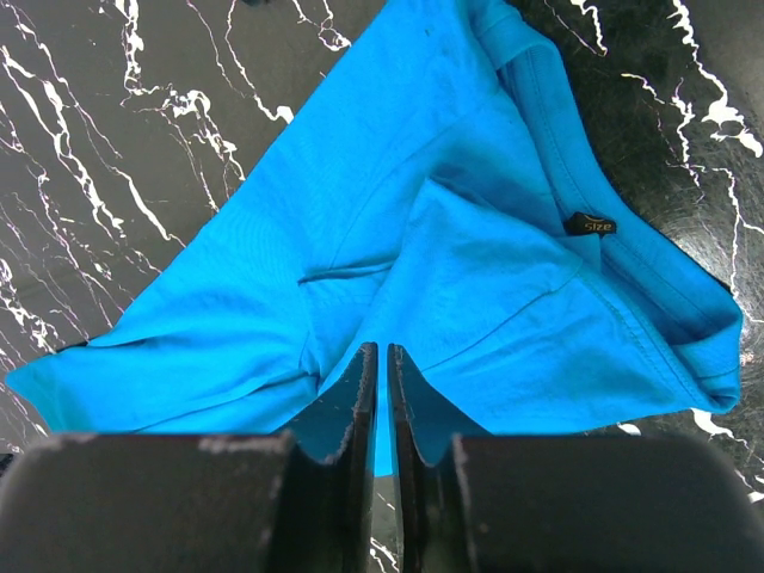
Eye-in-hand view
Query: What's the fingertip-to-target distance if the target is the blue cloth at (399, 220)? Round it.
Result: 11 cm
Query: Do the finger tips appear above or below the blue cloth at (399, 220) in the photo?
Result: below
